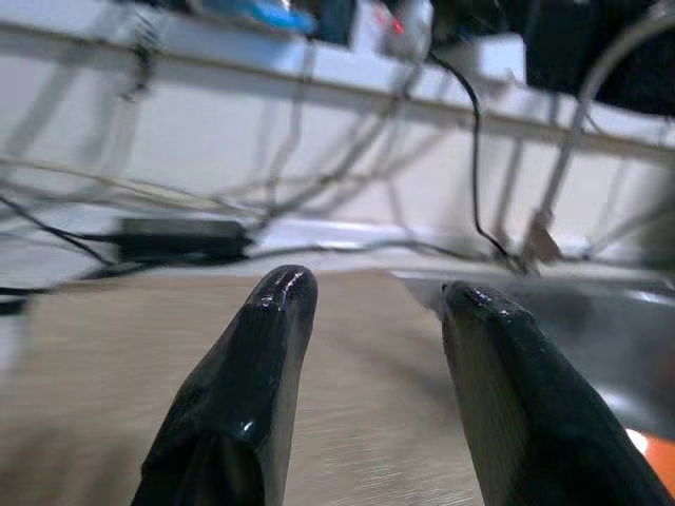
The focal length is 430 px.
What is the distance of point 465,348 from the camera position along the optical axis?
8.8 cm

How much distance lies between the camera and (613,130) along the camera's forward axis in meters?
0.58

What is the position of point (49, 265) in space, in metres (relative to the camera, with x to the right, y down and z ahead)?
(-0.265, 0.009, 0.383)

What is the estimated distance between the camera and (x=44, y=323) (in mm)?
295

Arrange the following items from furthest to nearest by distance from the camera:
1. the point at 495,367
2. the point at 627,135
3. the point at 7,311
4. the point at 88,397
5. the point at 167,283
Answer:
the point at 627,135 → the point at 167,283 → the point at 7,311 → the point at 88,397 → the point at 495,367

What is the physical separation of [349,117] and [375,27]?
116 millimetres

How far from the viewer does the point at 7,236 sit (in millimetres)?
406

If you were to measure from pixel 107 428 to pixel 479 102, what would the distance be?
489 millimetres

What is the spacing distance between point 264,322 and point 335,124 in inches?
17.86

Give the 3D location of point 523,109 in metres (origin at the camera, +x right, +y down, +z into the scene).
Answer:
(0.229, -0.183, 0.530)

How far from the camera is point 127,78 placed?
42.2 centimetres

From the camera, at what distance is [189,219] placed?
1.507ft

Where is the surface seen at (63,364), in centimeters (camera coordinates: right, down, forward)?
(-17.5, 6.9, 26.6)

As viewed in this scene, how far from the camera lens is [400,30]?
1.635 feet

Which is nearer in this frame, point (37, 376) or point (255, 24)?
point (37, 376)

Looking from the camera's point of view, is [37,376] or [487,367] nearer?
[487,367]

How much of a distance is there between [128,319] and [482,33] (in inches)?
19.25

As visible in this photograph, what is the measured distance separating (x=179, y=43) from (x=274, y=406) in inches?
17.06

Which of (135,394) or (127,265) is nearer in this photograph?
(135,394)

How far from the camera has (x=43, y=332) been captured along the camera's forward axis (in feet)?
0.94

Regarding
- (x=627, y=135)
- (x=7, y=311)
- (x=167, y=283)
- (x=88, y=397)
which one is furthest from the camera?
(x=627, y=135)

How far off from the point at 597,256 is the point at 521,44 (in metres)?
0.38

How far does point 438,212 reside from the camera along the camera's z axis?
23.12 inches
